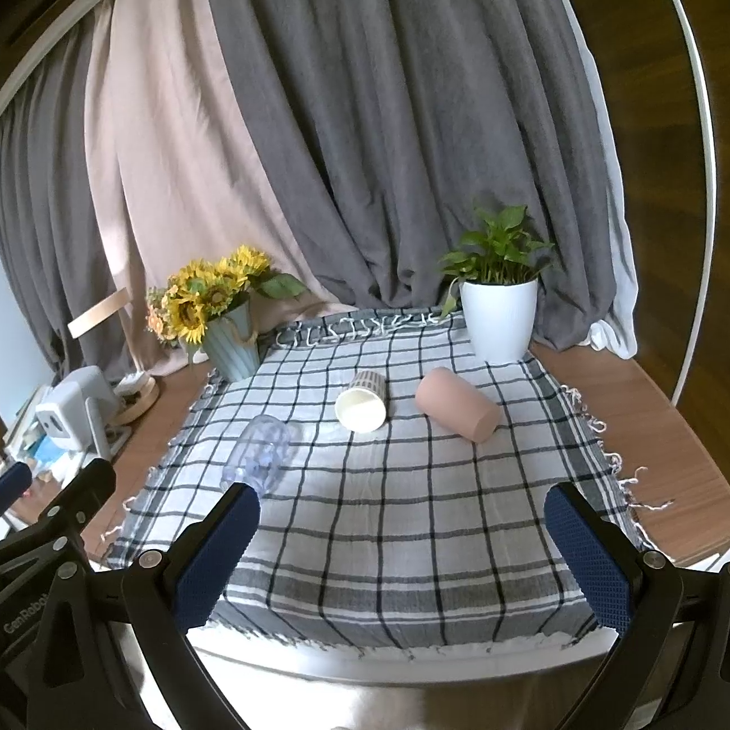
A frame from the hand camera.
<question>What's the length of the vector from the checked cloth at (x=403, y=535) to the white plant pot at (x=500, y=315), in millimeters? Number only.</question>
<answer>372</answer>
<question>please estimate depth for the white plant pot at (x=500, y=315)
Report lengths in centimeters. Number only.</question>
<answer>54.0</answer>
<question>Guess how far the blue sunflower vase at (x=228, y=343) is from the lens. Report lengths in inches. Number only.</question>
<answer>25.1</answer>
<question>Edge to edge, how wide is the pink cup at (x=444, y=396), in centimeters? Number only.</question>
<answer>6.8</answer>
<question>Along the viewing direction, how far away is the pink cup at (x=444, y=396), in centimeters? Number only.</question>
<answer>45.6</answer>
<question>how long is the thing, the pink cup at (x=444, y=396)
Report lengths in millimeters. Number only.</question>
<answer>118</answer>
